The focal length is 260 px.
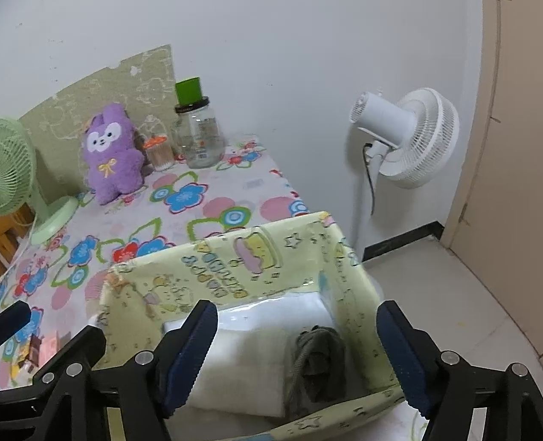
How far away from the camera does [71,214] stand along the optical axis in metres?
0.495

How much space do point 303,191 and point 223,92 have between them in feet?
1.288

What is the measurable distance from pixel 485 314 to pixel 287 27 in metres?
1.310

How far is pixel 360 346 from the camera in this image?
16.2 cm

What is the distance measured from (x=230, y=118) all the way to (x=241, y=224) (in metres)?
0.375

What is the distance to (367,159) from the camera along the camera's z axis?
2.082 ft

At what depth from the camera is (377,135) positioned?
1.931 ft

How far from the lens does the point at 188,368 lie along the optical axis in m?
0.076

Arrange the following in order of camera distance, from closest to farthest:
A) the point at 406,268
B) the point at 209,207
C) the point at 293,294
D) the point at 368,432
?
the point at 368,432 < the point at 293,294 < the point at 209,207 < the point at 406,268

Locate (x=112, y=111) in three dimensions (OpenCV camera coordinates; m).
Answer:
(-0.372, -0.255, 0.492)

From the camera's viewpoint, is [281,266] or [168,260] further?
[281,266]

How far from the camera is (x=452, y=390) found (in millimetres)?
48

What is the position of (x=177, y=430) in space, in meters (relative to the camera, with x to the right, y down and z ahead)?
(-0.088, 0.179, 0.164)

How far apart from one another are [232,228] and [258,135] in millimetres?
388

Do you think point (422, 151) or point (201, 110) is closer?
point (201, 110)

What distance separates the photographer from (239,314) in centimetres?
24.4

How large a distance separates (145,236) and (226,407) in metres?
0.299

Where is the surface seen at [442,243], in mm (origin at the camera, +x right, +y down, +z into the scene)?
(895, 109, 1165)

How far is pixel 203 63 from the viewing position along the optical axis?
527 millimetres

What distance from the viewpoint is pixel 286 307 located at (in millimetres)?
245

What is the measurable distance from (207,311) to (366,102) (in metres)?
0.583

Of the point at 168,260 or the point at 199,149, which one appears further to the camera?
the point at 199,149

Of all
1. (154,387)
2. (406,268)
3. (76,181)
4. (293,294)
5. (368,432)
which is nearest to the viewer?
(154,387)
